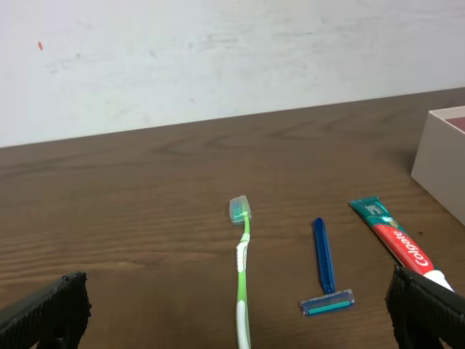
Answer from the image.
If the photo were rotated 90 degrees clockwise, which would be further left: the toothpaste tube @ x=411, y=257 or the green toothbrush @ x=239, y=204?
Answer:
the toothpaste tube
For a viewer looking at a mirror reflection of this photo, which item sits on the left-hand side, the toothpaste tube @ x=411, y=257 or the green toothbrush @ x=239, y=204?
Answer:
the toothpaste tube
After releasing the green toothbrush @ x=239, y=204, which way in the camera image should the wrist move to get to the toothpaste tube @ x=411, y=257, left or right?
Answer:
right
